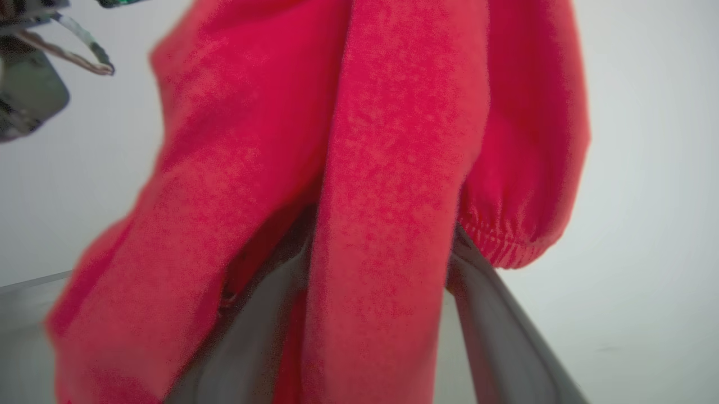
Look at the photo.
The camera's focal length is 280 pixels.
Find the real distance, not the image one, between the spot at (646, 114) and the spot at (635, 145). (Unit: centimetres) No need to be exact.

6 cm.

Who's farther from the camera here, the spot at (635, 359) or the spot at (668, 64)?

The spot at (635, 359).

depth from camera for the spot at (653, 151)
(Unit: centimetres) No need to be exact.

48 cm.

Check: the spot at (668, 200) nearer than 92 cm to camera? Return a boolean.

True

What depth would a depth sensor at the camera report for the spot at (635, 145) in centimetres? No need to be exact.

50 cm.

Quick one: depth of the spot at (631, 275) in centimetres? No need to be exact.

53 cm.

